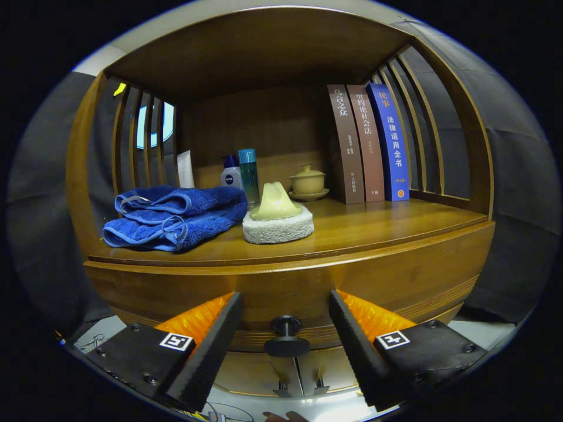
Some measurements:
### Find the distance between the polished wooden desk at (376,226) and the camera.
18.6 centimeters or so.

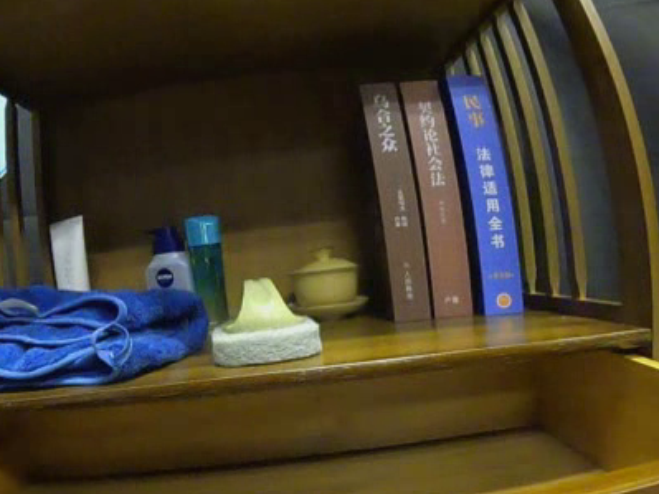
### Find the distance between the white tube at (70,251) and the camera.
56.7 centimeters or so.

